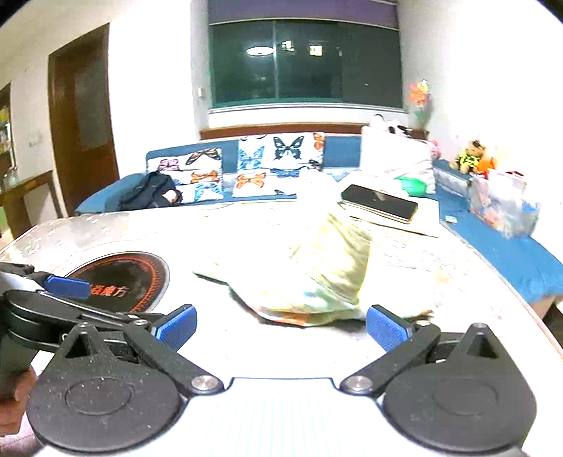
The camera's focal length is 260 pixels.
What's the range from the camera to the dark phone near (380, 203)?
Roughly 1.6 ft.

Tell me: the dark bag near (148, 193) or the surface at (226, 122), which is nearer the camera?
The dark bag near (148, 193).

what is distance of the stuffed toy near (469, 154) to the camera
Roughly 4.7 ft.

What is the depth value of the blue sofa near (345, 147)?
Roughly 6.0 ft.

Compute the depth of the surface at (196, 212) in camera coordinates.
Roughly 1.9 ft.

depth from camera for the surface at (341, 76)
Roughly 7.6 ft.

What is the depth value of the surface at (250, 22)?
Roughly 6.6 ft.

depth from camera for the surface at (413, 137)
Roughly 6.7 ft.

